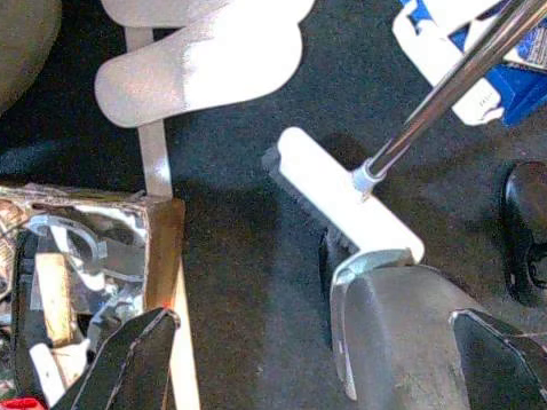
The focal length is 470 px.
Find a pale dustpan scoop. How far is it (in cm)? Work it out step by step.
Position in the image: (229, 58)
Edge pixels: (95, 89), (301, 37)
Apparent size = √((301 − 95)² + (89 − 37)²) = 212 px
Physical size ≈ 26.4 cm
Distance from the camera = focal length × physical size ÷ apparent size = 470 × 26.4 ÷ 212 = 58.5 cm
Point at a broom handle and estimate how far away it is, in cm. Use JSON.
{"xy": [468, 73], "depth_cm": 27.1}
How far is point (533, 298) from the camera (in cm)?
61.9
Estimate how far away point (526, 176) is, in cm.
59.9
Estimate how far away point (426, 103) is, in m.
0.317
